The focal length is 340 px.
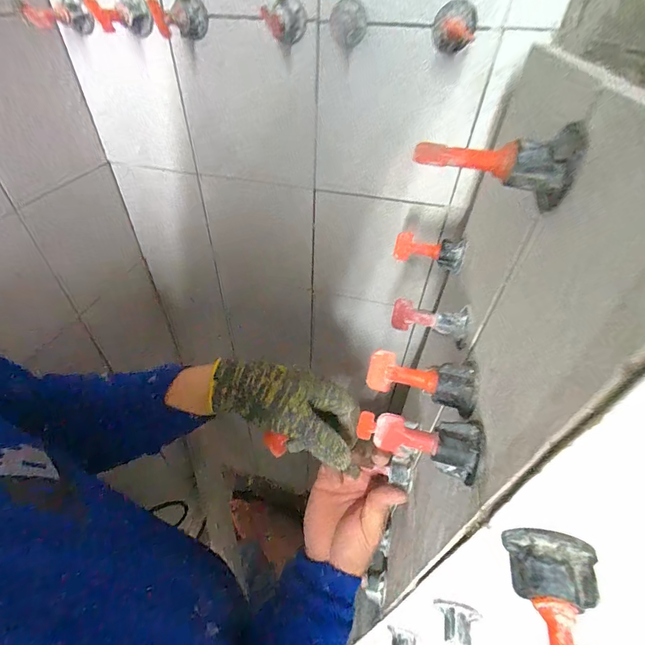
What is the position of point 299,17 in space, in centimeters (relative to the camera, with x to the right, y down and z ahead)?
(-2.0, -26.4, 28.5)

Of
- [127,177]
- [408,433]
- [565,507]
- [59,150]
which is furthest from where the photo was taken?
[565,507]

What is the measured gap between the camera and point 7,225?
33.0 cm

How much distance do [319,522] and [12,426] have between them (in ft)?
1.001

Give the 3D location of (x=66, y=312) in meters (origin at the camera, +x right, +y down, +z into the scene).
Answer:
(-0.312, -0.013, 0.411)

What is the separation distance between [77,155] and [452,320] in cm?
43.7

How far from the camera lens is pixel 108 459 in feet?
1.134

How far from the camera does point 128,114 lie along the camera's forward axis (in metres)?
0.411

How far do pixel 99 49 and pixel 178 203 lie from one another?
16.8 centimetres

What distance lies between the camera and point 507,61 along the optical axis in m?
0.277

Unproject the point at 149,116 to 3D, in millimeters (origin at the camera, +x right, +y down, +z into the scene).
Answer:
(-216, -257, 412)

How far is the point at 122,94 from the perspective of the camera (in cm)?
38.9

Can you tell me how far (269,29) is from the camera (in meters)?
0.290

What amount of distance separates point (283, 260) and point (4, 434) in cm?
33.9

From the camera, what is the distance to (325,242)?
44.2cm

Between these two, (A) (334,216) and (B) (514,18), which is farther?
(A) (334,216)

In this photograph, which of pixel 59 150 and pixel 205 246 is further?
pixel 205 246

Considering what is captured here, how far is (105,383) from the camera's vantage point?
0.344 meters

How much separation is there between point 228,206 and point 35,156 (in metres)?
0.200

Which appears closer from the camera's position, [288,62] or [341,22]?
[341,22]

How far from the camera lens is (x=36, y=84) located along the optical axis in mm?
312

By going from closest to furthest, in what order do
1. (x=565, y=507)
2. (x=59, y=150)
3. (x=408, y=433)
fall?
(x=408, y=433), (x=59, y=150), (x=565, y=507)

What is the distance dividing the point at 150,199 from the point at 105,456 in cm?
31.2
